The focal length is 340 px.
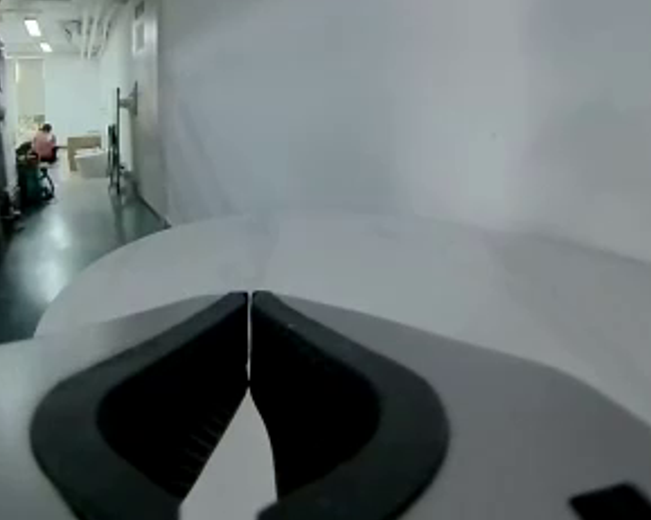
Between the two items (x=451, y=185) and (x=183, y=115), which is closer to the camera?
(x=451, y=185)

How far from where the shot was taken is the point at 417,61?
496mm

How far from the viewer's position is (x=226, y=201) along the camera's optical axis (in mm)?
1239

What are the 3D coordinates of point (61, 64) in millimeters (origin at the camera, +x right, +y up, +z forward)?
(-2417, 1653, 2168)

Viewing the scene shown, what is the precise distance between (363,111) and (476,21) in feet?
0.880

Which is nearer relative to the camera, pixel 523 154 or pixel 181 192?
pixel 523 154

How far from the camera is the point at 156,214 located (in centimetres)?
234.3

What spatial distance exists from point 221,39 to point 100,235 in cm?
161.4

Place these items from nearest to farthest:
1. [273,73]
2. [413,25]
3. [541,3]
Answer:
[541,3]
[413,25]
[273,73]

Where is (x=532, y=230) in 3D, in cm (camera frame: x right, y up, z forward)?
(28.4, 2.5, 45.6)

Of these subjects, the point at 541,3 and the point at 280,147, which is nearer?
the point at 541,3

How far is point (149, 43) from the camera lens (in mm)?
1632

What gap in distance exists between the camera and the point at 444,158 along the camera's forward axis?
52.3cm

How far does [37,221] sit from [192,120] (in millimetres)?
1664

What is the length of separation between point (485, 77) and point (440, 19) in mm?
122

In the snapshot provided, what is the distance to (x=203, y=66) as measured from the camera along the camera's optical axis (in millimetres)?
1120

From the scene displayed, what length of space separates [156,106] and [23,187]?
5.313ft

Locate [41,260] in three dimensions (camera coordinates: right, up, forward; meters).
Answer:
(-1.554, -0.111, 1.563)

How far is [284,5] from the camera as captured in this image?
68.3 cm

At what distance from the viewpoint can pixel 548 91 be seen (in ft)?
1.234

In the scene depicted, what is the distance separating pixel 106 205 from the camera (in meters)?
2.430

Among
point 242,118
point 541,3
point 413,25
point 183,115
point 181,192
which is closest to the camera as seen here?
point 541,3

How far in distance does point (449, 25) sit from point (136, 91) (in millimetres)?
2463
